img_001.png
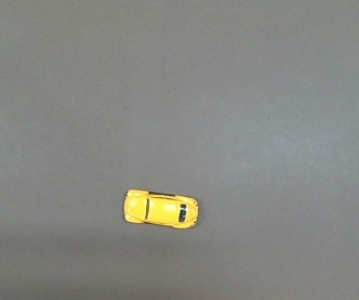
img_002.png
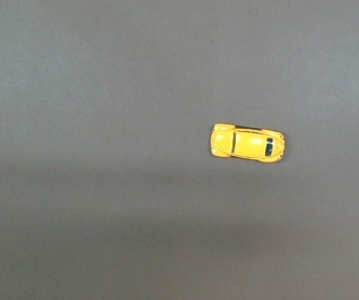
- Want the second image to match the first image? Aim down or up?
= up
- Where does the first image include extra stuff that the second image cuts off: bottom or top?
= top
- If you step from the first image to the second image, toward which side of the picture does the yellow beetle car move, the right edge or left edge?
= right edge
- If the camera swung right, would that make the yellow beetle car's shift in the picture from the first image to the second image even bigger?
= no
